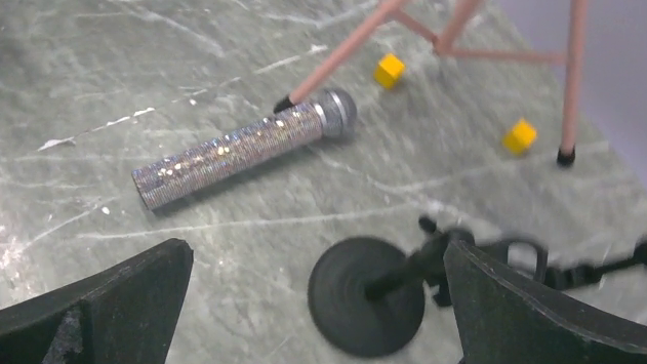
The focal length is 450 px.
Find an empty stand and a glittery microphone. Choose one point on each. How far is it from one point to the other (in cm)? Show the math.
Empty stand: pixel (366, 294), depth ≈ 41.2 cm
Glittery microphone: pixel (238, 151), depth ≈ 42.3 cm
Offset in the image plane ≈ 18.0 cm
Depth offset = 42.3 - 41.2 = 1.1 cm
Straight-line distance = √(offset in the image plane² + depth offset²) = √(18.0² + 1.1²) = 18.0 cm
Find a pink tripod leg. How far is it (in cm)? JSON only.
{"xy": [330, 59], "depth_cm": 43.5}
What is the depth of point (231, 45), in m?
0.509
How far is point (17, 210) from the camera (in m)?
0.395
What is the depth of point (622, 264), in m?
0.275
